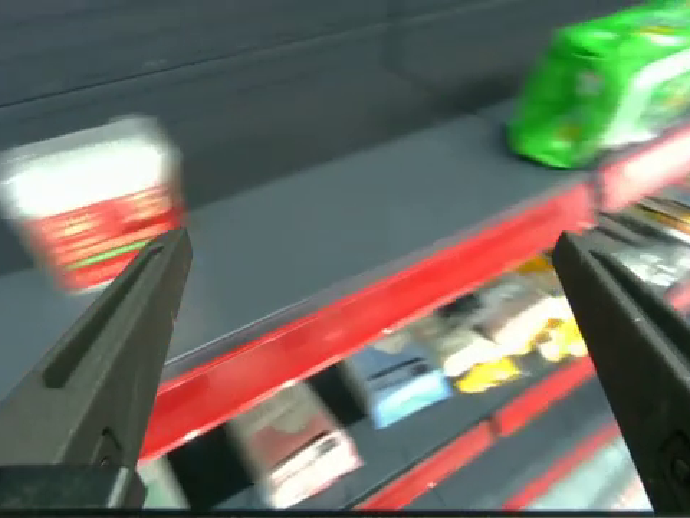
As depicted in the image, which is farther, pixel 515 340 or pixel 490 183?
pixel 515 340

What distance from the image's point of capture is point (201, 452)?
0.668 m

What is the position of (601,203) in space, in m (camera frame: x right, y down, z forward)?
(0.228, -0.049, 0.423)

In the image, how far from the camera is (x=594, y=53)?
34.6 cm

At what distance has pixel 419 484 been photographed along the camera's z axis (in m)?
0.658

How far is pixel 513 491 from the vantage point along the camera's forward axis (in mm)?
980

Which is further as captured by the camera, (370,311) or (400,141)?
(400,141)

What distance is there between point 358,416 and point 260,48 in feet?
1.671

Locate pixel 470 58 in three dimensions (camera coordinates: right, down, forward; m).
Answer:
(0.170, -0.271, 0.646)

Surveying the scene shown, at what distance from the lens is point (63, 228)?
283 mm

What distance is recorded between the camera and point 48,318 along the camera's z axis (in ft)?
1.008

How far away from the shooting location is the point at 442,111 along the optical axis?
516mm

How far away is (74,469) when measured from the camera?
0.064 metres

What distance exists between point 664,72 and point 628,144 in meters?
0.064

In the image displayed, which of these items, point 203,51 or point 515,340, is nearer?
point 203,51

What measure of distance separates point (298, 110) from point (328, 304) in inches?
11.75

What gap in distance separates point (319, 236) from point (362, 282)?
0.056 metres

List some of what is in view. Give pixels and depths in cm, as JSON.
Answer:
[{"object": "red-and-white pack", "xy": [88, 202], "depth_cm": 28.1}]
